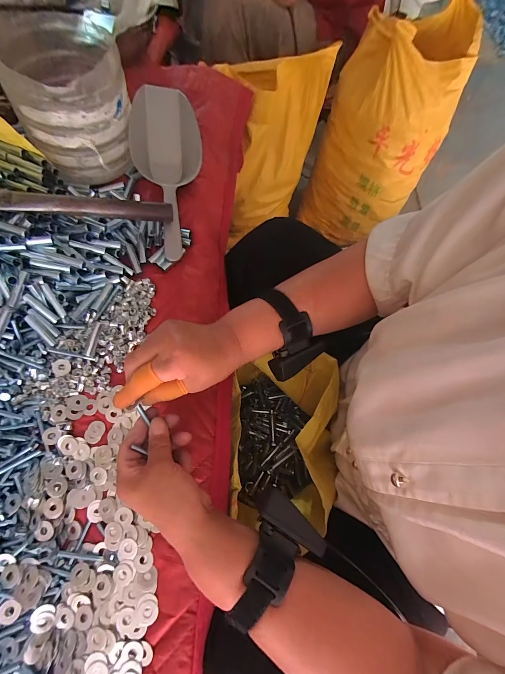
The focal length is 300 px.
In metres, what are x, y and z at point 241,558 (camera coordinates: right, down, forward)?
(-0.010, 0.187, 0.236)

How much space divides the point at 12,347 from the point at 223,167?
1.525 ft

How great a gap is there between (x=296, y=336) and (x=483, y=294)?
0.17 metres

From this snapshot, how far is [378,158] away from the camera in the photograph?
78.7 cm

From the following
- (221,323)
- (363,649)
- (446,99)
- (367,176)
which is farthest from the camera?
(367,176)

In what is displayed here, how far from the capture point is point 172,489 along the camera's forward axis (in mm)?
252

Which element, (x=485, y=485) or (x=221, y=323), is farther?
(x=221, y=323)

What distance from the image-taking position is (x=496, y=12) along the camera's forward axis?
5.580 ft

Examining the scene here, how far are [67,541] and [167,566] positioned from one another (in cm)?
12.3

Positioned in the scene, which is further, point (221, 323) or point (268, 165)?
point (268, 165)

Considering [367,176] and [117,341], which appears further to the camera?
[367,176]

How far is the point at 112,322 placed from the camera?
40.5cm

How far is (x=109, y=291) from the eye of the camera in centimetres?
42.6

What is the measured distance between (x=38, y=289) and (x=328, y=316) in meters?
0.36

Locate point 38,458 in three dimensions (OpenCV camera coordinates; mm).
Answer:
(-263, 150, 338)

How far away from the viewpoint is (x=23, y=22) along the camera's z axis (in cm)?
41.1

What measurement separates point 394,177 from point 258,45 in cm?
47.0

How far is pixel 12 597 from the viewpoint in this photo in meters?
0.27

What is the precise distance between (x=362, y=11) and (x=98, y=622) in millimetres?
1318

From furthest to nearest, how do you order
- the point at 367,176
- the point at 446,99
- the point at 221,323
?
the point at 367,176 > the point at 446,99 > the point at 221,323

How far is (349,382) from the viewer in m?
0.46

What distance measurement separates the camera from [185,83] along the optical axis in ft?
1.95

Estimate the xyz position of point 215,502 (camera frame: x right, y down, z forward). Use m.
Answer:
(-0.044, 0.192, 0.327)
